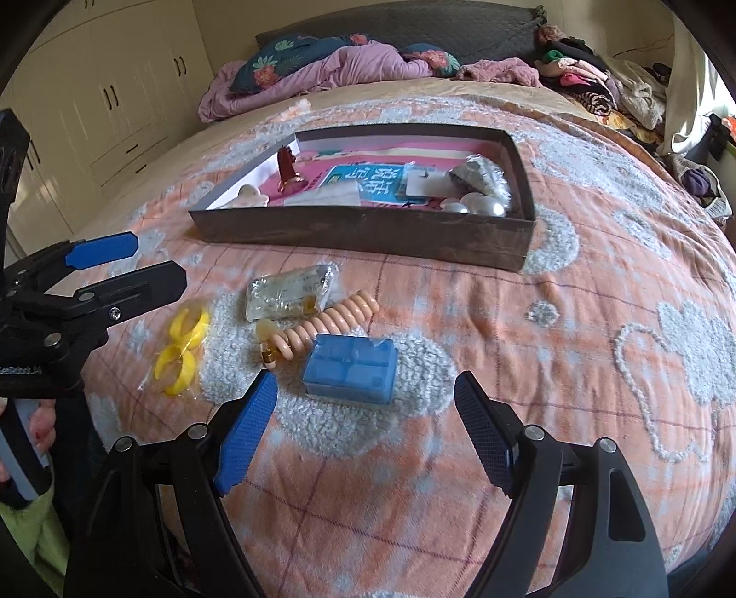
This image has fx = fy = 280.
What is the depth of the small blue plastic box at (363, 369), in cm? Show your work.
Physical size ≈ 4.3 cm
Edges: (306, 362), (395, 373)
Size in the image = √((395 − 306)² + (373 − 362)²) = 90 px
Distance from the camera = focal length × physical size / size in the image = 280 × 4.3 / 90 = 13.4 cm
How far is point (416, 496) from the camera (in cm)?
10.3
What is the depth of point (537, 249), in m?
0.18
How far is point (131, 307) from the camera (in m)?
0.08
